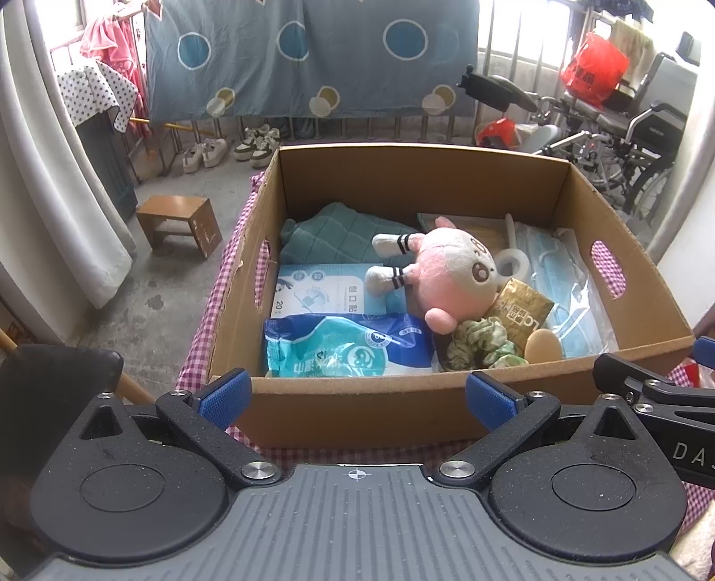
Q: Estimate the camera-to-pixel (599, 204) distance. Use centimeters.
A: About 30.0cm.
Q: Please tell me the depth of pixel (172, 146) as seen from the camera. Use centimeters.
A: About 158.7cm.
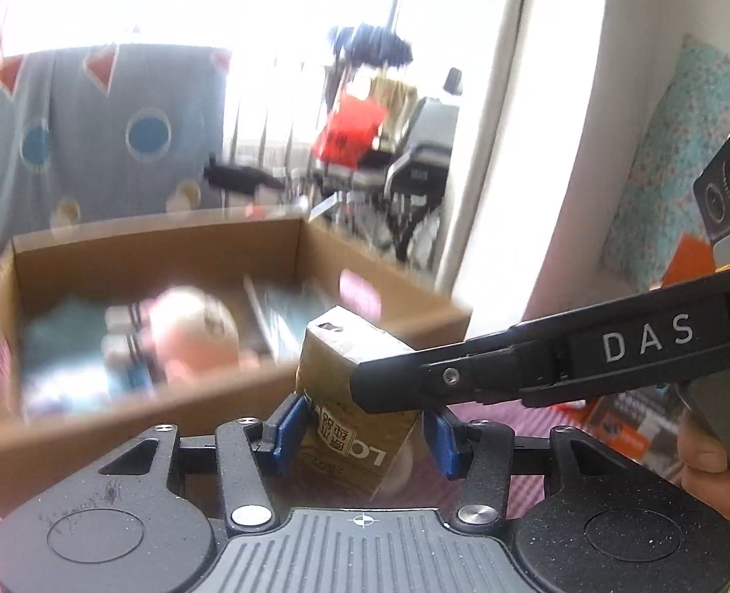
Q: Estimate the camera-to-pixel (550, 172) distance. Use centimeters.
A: About 87.7cm.
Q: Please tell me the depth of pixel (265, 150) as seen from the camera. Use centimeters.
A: About 172.1cm.
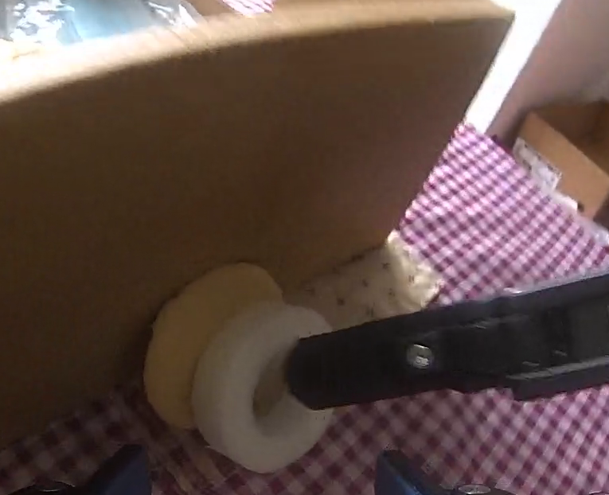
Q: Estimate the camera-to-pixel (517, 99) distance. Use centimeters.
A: About 94.1cm.
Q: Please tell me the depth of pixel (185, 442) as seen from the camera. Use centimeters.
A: About 16.4cm.
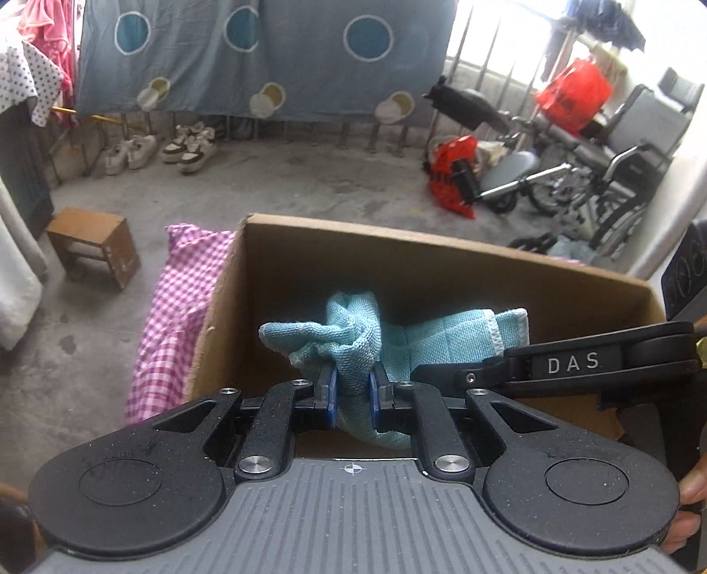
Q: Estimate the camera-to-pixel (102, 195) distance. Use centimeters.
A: About 103.4cm.
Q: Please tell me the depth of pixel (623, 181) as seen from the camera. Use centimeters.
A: About 79.1cm.
